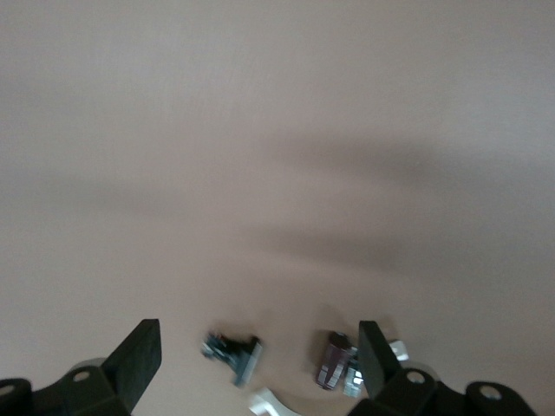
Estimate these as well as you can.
Input: Which has more distance from the camera: the spot at pixel (231, 16) or the spot at pixel (461, 301)?
Output: The spot at pixel (461, 301) is further.
Input: What's the depth to the spot at pixel (405, 329)?
Output: Depth: 39 centimetres.
Input: How far from the camera would you say the spot at pixel (283, 49) is?
Output: 31 centimetres from the camera.
Input: Give me the depth of the spot at pixel (449, 193).
Output: Close to 34 centimetres.
Input: Looking at this photo, what's the depth of the spot at pixel (438, 372)?
Output: 41 centimetres from the camera.
Input: I want to know how far the spot at pixel (327, 139) is from the camera.
Output: Maybe 33 centimetres.
Input: What's the straight distance from the spot at pixel (449, 193) over to the spot at pixel (405, 329)?
Output: Estimated: 17 centimetres.
Input: The spot at pixel (231, 16) to the spot at pixel (327, 139), how far?
Output: My estimate is 14 centimetres.
